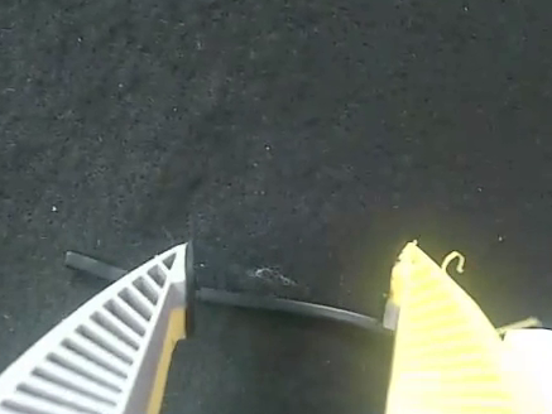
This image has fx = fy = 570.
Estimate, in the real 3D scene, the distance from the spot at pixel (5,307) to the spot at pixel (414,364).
4.9 in.
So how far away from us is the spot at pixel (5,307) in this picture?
6.6 in.
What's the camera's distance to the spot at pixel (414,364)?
3.8 in.
